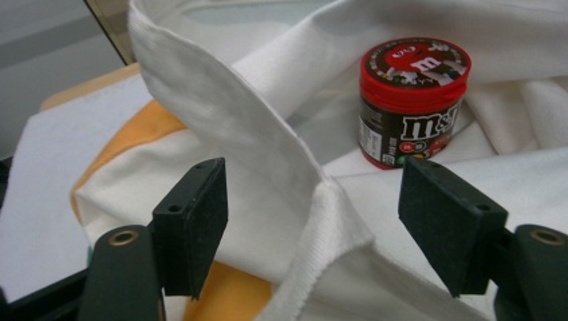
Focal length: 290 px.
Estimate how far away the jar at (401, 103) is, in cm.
16.7
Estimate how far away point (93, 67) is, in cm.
122.8
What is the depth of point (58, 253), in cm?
22.1
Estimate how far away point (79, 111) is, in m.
0.36
